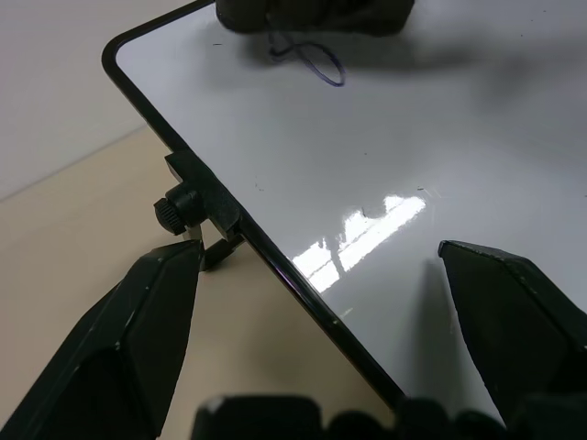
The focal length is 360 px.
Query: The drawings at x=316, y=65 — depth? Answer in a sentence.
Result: In camera coordinates, the drawings at x=316, y=65 has a depth of 13.0 centimeters.
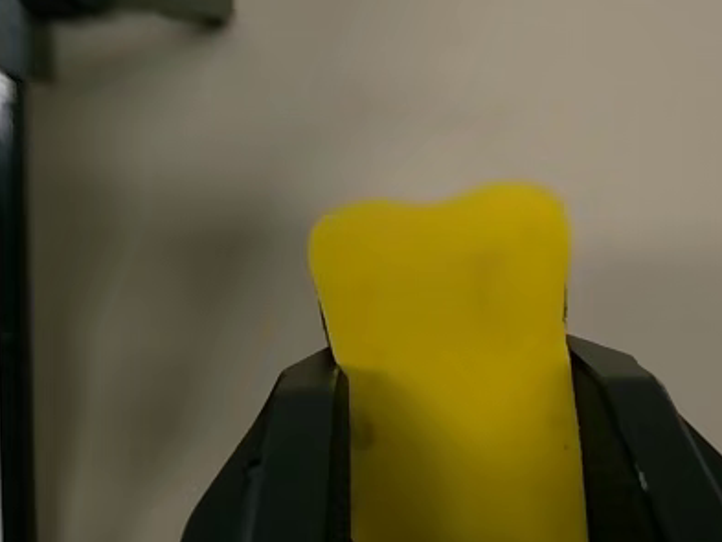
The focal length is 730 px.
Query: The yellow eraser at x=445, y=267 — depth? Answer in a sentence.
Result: In camera coordinates, the yellow eraser at x=445, y=267 has a depth of 9.3 centimeters.
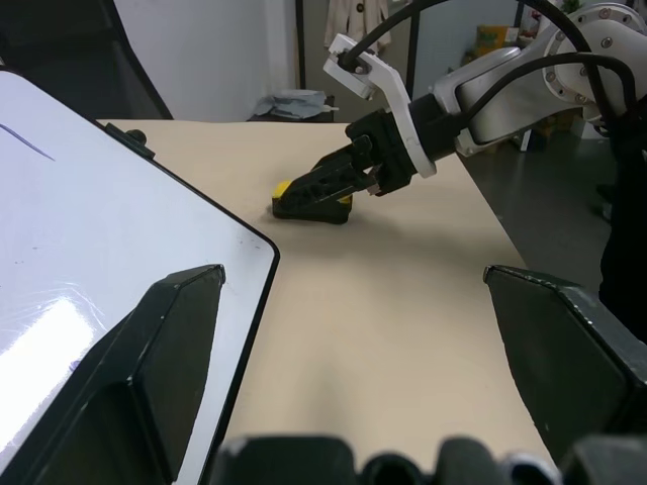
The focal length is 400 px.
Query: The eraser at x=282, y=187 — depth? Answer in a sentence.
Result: In camera coordinates, the eraser at x=282, y=187 has a depth of 36.4 centimeters.
